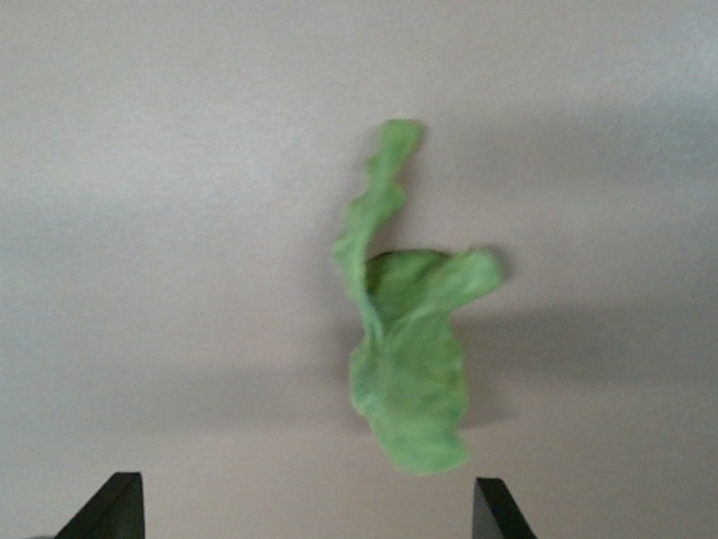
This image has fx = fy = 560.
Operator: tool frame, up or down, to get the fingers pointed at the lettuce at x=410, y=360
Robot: up
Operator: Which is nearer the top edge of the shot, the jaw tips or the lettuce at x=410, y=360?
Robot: the lettuce at x=410, y=360
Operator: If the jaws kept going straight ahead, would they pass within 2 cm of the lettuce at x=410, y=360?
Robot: no
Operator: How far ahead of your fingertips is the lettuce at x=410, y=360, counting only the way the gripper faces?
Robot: 0.086 m
